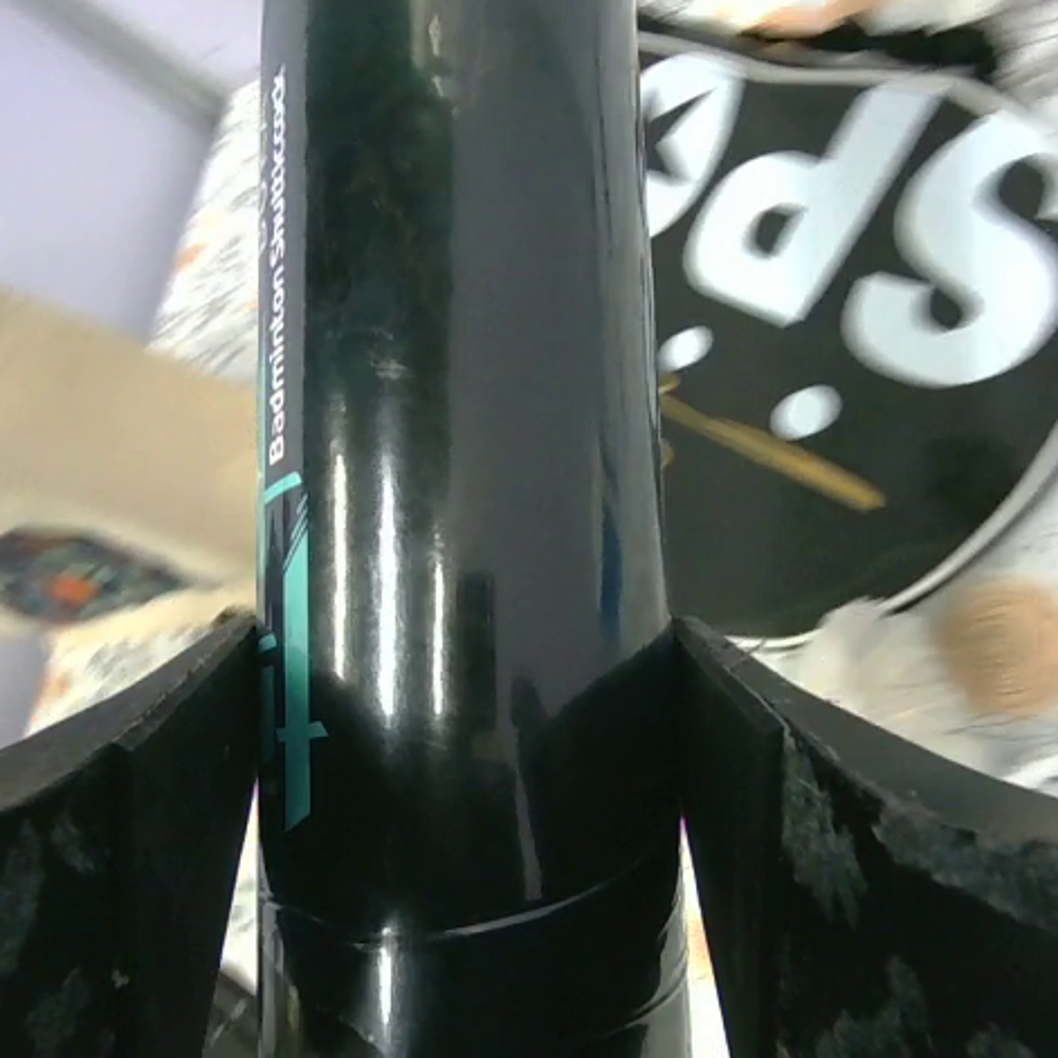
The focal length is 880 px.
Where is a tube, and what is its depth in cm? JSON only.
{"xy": [470, 899], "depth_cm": 10.9}
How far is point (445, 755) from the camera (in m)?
0.109
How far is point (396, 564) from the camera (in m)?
0.112
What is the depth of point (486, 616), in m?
0.111
